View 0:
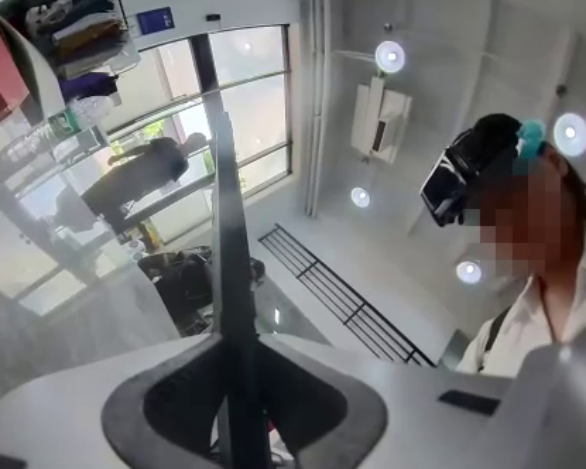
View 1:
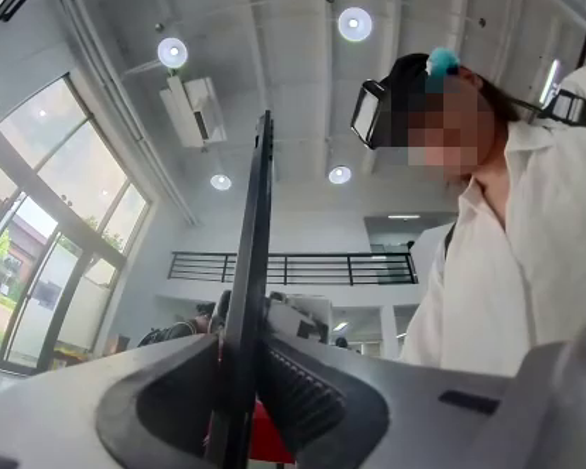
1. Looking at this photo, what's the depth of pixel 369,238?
Its depth is about 6.33 m.
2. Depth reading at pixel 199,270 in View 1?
It's roughly 5.00 m from the lens.
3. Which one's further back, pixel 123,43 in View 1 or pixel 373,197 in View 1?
Farther: pixel 373,197 in View 1
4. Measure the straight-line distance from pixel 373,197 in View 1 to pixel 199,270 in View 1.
I get 5.38 m.
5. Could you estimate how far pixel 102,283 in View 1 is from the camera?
Roughly 3.04 m.
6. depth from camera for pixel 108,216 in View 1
Roughly 3.23 m from the viewpoint.
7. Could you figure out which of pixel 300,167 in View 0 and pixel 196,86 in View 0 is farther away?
Pixel 300,167 in View 0 sits farther back.
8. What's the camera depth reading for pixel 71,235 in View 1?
Looks like 2.34 m.
